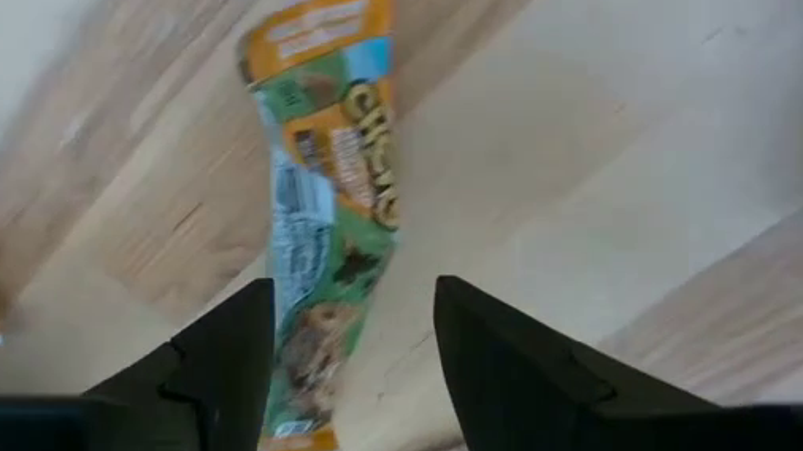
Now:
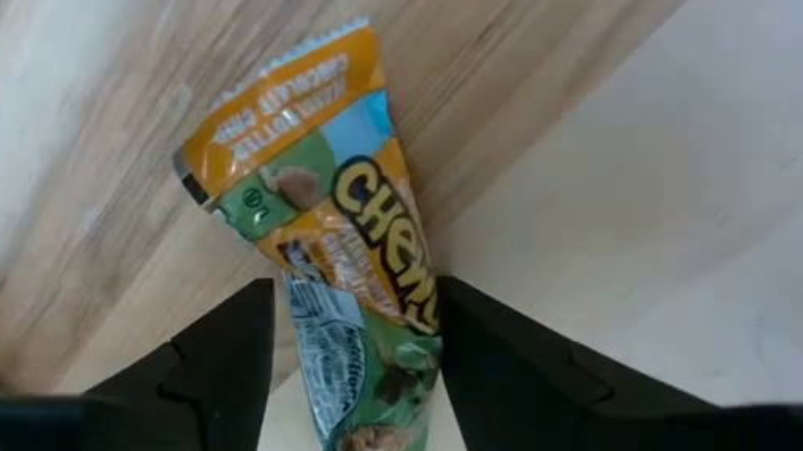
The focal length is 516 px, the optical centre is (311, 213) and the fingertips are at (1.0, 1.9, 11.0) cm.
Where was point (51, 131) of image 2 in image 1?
[51, 40]
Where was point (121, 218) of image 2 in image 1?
[103, 127]
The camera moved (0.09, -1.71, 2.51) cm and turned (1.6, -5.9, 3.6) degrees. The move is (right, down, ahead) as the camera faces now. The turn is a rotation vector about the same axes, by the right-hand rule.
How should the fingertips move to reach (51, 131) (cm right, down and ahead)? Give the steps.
Same point in image 1: (51, 40)
Lens distortion: small
Corrected for the turn = (51, 40) rotated by (-1.6, 5.9, -3.6) degrees = (107, 77)
Shift in x = 107 - 51 = 56 px
Pixels from centre = 107 - 311 = -204 px
Depth = (focal length × move right - pixels from centre × move ahead) / shift = (516 × 0.09 - (-204) × 2.51) / 56 = (46.44 - (-512.04)) / 56 = 558.48 / 56 = 10.0 cm
Right of the camera = (x - centre x) × depth / focal length = (51 - 311) × 10.0 / 516 = -5.0 cm
Down from the camera = (y - centre y) × depth / focal length = (131 - 213) × 10.0 / 516 = -1.6 cm
Offset = (right, down, depth) - fingertips = (-5.0, -1.6, 10.0) - (1.0, 1.9, 11.0) = (-6.0, -3.5, -1.0) cm
Would closing now pinch that exact spot? no
